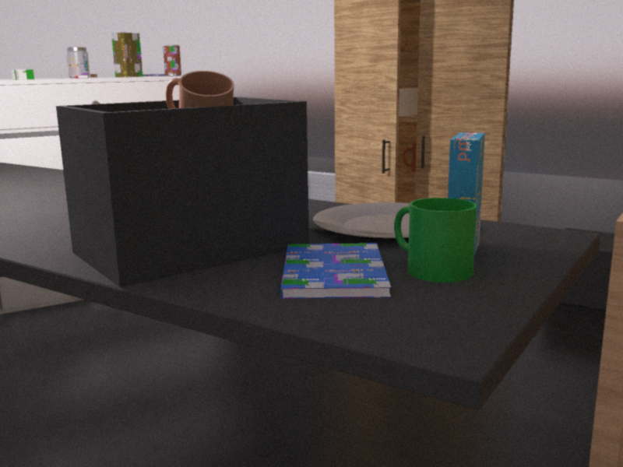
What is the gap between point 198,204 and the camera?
86.3 centimetres

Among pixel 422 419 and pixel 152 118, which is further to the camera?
pixel 422 419

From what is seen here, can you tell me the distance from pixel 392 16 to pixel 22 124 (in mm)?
1358

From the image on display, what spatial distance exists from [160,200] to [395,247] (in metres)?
0.361

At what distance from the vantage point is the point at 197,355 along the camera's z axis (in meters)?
2.050

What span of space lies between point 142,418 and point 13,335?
2.630 feet

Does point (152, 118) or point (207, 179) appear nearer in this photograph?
point (152, 118)

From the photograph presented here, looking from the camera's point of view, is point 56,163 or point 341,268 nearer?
point 341,268

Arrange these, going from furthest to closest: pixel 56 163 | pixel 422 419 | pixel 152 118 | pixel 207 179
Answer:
1. pixel 56 163
2. pixel 422 419
3. pixel 207 179
4. pixel 152 118

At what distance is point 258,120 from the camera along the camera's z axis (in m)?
0.892

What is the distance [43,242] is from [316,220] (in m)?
0.446

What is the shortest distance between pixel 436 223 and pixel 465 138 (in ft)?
0.513

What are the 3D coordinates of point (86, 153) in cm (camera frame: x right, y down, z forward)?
(-29.6, -10.5, 84.2)

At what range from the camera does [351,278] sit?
0.801 meters

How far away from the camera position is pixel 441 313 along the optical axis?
2.362ft

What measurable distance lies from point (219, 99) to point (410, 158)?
1857mm

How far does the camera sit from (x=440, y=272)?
0.817m

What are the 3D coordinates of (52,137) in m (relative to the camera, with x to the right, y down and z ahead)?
(-0.879, -0.327, 2.175)

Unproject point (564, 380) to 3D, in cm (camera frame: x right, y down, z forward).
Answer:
(73.0, 42.6, 185.0)

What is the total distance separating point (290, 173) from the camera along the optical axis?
943mm

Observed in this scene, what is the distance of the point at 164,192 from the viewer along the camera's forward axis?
32.68 inches

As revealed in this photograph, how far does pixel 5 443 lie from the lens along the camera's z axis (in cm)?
158.6

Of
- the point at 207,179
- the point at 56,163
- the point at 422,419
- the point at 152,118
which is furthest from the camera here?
the point at 56,163
